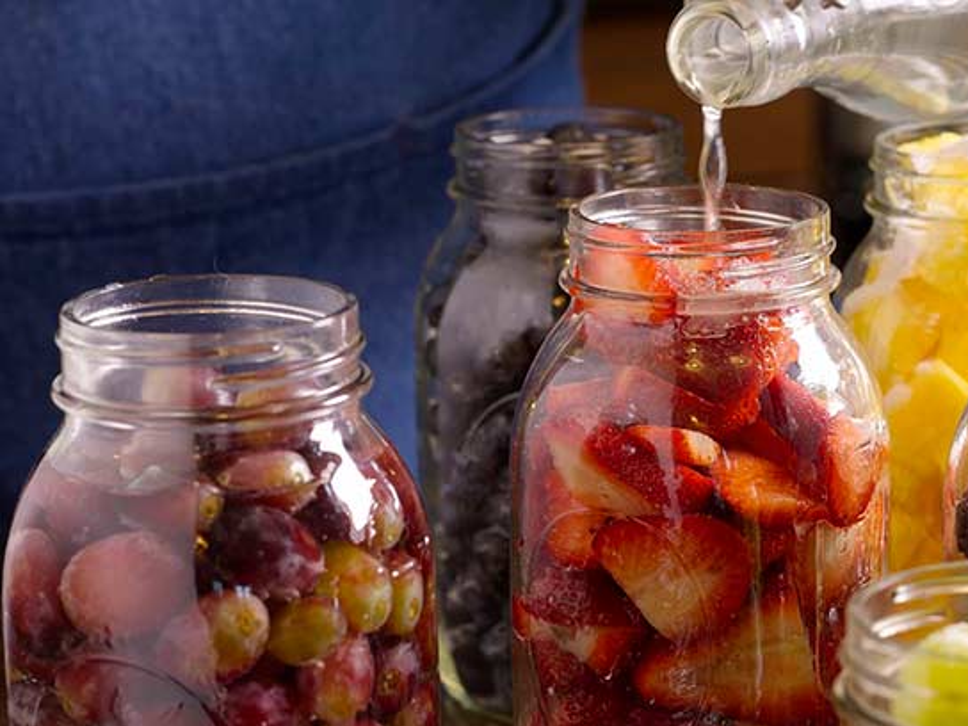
- Which is at less depth: the sliced strawberry located at 835,577 or the green grape located at 959,685?
- the green grape
- Which is at less depth: the jar with pineapple chunk located at 951,283 or the red grape located at 123,586?
- the red grape
- Which is at less depth: the spot at 801,13 or the spot at 175,212?
- the spot at 801,13
